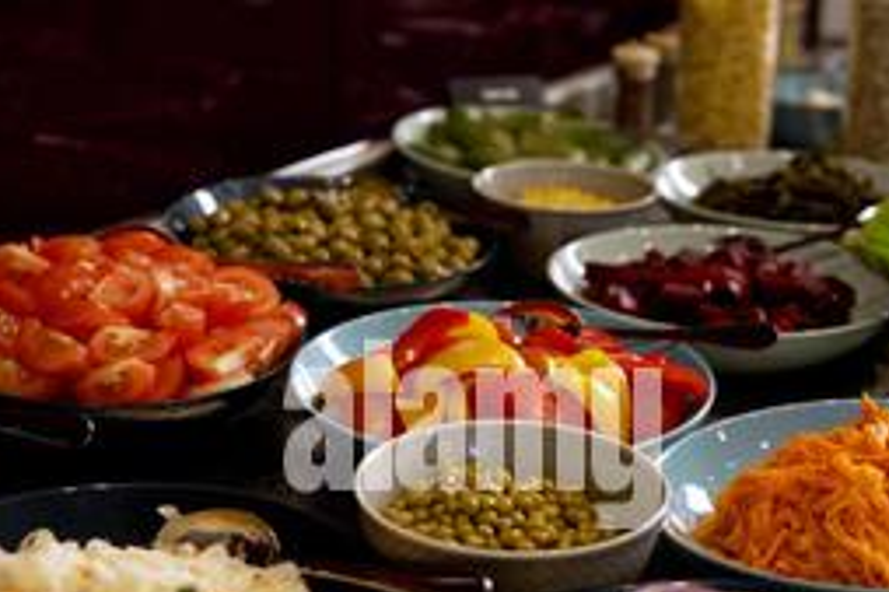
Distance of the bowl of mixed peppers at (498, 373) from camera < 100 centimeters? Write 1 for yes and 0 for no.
0
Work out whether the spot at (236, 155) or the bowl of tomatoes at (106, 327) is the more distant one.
I think the spot at (236, 155).
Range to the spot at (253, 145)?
It's 179.3 centimeters away.
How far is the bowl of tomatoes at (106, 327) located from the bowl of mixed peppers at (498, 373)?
Roughly 22.1 centimeters in a straight line.
